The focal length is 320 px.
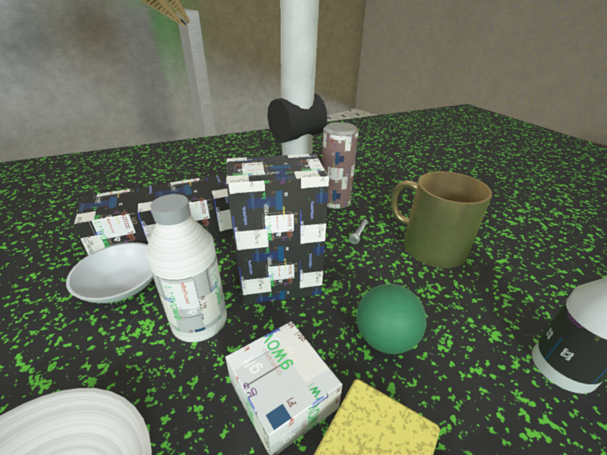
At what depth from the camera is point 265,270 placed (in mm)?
352

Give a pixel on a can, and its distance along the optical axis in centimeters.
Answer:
(339, 161), 49.7 centimeters

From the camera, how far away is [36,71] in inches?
72.81

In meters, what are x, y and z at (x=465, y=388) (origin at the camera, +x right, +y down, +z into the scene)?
(0.149, 0.148, 0.298)

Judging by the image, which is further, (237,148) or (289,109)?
(237,148)

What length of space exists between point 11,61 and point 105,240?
2.119m

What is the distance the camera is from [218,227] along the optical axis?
468 millimetres

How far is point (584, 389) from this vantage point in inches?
11.48

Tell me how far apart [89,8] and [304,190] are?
7.732 feet

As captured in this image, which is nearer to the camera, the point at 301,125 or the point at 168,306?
the point at 168,306

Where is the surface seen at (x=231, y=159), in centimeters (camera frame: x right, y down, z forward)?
(-7.3, -6.9, 33.0)

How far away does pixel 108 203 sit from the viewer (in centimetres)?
42.7

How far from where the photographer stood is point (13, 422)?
0.783 feet

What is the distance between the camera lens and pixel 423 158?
2.426ft

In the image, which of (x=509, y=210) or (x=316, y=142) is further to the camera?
(x=316, y=142)

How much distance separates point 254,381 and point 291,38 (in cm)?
47.9

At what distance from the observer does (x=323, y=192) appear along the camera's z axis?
309mm

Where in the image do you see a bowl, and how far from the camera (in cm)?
(111, 274), 40.9 cm

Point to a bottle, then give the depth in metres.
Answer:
(185, 271), 0.280 metres

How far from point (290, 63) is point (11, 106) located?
7.079ft

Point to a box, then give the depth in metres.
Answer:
(283, 386), 0.256 metres
